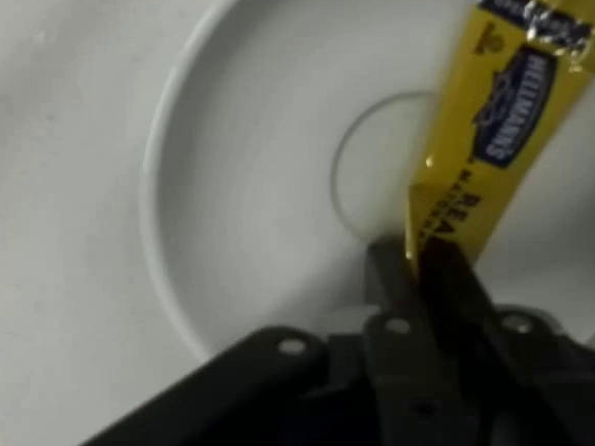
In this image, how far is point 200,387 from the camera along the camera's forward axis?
4.34 inches

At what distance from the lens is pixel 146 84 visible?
15.3 cm

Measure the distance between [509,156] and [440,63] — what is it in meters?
0.03

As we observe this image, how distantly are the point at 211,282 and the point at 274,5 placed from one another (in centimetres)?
6.3

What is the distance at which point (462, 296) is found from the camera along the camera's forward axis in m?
0.14

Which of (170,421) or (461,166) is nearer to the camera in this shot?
(170,421)

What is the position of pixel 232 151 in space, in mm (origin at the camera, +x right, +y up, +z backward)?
(-14, 15, -161)

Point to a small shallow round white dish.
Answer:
(236, 163)

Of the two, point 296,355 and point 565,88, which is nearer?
point 296,355

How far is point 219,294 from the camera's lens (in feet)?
0.57

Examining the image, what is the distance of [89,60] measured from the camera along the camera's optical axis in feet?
0.49

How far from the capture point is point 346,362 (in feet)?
0.41

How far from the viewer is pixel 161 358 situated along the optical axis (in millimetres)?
179

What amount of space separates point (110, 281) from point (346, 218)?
5.5 centimetres

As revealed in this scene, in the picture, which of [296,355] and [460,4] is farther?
[460,4]

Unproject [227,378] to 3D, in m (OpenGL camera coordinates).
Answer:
(-0.010, -0.023, -0.112)

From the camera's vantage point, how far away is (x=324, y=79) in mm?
160

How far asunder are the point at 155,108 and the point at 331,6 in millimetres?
42

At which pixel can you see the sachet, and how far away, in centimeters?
(504, 101), 16.4 centimeters
